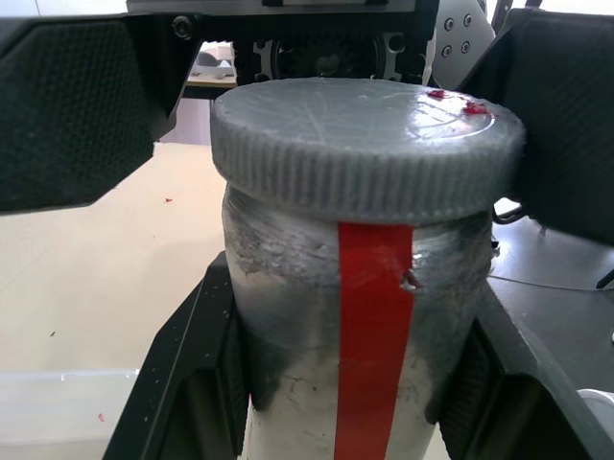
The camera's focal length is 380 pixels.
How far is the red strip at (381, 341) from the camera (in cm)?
5.8
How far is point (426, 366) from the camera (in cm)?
6.1
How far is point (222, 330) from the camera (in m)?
0.062
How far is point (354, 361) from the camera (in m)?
0.059
